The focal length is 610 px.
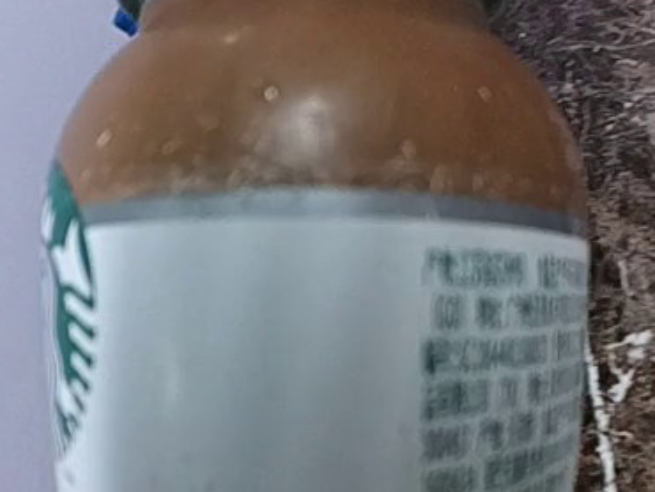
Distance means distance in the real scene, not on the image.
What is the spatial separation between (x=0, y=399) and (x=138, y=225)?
60.9cm

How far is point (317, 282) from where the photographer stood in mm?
51

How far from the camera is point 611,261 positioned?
33.8 cm

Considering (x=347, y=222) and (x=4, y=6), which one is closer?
(x=347, y=222)

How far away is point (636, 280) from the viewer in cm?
32.2

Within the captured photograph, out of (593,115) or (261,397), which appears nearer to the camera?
(261,397)

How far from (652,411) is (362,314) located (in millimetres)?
302

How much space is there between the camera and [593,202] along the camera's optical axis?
0.362 m

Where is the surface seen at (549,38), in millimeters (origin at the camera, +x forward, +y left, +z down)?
(440, -174, -165)

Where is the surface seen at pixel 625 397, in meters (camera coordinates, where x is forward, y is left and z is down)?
(0.300, -0.165, 0.080)

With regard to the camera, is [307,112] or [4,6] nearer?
[307,112]

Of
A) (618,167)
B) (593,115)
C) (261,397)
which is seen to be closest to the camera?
(261,397)

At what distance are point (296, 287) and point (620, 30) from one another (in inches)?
17.29

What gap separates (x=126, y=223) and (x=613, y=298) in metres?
0.333

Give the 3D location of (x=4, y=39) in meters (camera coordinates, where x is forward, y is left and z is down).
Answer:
(0.595, 0.360, -0.241)

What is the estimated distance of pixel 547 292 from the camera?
0.060m

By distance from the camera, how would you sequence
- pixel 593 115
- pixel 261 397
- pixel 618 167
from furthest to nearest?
pixel 593 115
pixel 618 167
pixel 261 397

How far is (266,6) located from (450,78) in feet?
0.065

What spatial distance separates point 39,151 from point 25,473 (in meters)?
0.351

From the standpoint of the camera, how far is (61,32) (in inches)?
25.56

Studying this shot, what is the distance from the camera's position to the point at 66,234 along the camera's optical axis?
57mm

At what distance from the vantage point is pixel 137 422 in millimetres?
52

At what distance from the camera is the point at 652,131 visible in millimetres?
350
